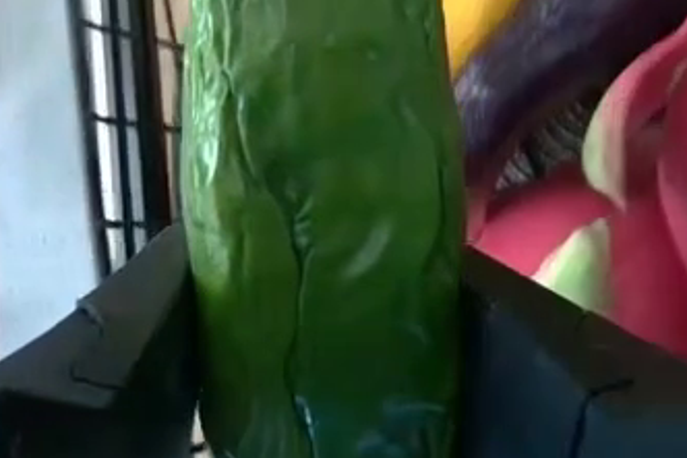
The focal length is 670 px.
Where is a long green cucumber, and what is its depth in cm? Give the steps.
Pixel: (317, 156)
Opposite edges: (183, 138), (458, 131)
Apparent size = √((458 − 183)² + (138 − 131)²) = 275 px
Real size ≈ 3.3 cm
Depth = focal length × real size / apparent size = 670 × 3.3 / 275 = 8.0 cm
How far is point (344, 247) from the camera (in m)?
0.08
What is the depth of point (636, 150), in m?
0.11
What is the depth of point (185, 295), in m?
0.08
